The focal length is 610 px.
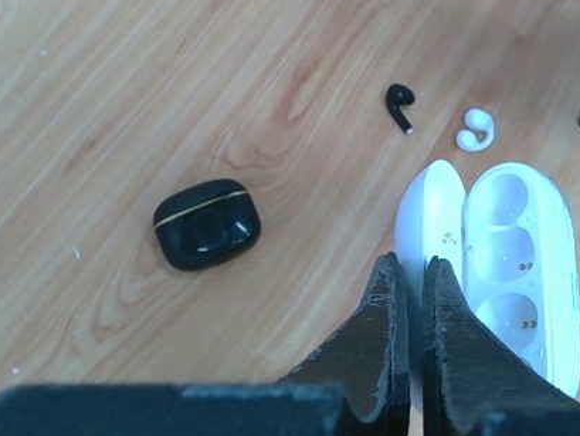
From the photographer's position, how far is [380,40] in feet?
1.31

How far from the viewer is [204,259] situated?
1.123 ft

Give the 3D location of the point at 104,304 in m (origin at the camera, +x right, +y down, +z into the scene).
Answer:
(-0.096, 0.046, 0.356)

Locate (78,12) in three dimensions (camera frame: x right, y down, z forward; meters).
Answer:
(-0.126, -0.127, 0.407)

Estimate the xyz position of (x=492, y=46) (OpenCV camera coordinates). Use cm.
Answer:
(13.7, -11.7, 39.7)

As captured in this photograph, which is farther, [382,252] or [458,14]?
[458,14]

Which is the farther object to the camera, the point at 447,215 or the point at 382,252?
the point at 382,252

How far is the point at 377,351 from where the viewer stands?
9.1 cm

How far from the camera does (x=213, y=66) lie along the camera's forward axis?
0.40 m

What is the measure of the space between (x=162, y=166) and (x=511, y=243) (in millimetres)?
266

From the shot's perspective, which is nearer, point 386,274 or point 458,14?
point 386,274

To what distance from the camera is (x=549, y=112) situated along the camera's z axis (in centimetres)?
38.2

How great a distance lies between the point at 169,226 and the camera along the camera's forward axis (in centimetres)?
34.3

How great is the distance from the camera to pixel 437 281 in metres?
0.12

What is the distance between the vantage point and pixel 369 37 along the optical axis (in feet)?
1.31

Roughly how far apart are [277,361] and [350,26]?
21.7 cm

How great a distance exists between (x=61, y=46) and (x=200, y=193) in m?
0.14

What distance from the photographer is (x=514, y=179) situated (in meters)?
0.15

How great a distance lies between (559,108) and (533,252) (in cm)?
28.2

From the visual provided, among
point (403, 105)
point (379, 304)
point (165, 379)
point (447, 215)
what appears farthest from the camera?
point (403, 105)

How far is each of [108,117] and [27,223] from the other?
73 mm

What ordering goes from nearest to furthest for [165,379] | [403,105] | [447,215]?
[447,215], [165,379], [403,105]

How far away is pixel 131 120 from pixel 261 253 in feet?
0.37
